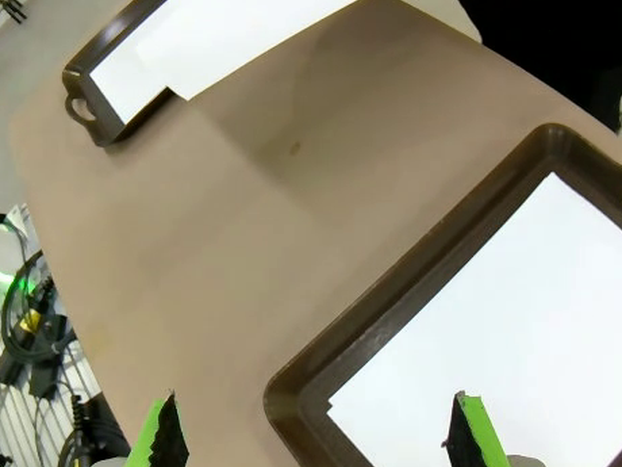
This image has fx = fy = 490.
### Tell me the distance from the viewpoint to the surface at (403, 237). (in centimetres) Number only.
46.2

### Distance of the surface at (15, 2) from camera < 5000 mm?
Yes.

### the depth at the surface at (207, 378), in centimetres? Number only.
47.7

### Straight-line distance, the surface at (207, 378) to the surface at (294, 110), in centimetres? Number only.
32.0

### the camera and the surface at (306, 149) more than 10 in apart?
Yes.

